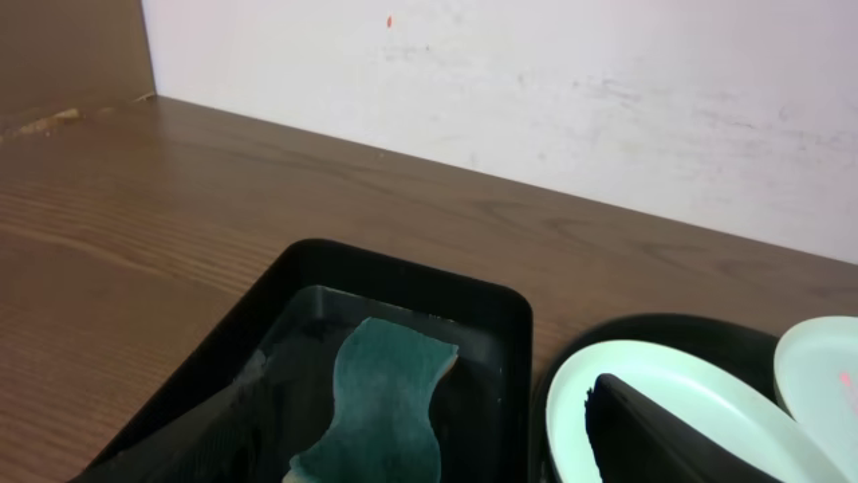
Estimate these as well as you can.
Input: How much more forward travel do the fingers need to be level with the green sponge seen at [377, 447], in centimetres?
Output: Still 7.9 centimetres.
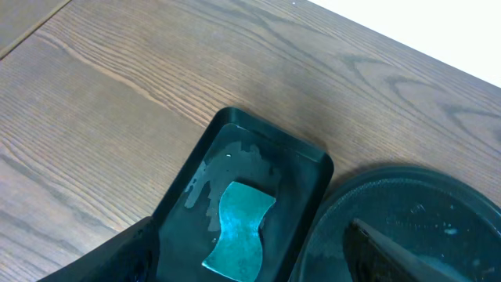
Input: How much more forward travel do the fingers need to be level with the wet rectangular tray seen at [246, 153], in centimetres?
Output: Still 27.6 centimetres.
